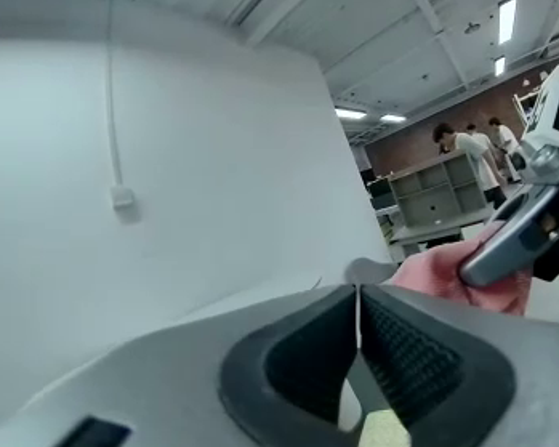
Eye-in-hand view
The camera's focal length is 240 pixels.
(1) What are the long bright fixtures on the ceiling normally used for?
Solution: They are normally used to light up the room.
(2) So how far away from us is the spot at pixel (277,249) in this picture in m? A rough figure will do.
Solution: ~1.6 metres
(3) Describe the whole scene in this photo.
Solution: A dark two-fingered gripper points over a pale surface beside a large white wall. At the right, part of a grey and white robotic device is next to a pink cloth. In the background, people stand near a grey shelving or partition unit under bright ceiling lights.
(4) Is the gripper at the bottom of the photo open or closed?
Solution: Nearly closed
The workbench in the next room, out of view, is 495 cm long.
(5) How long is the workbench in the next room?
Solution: 495 cm
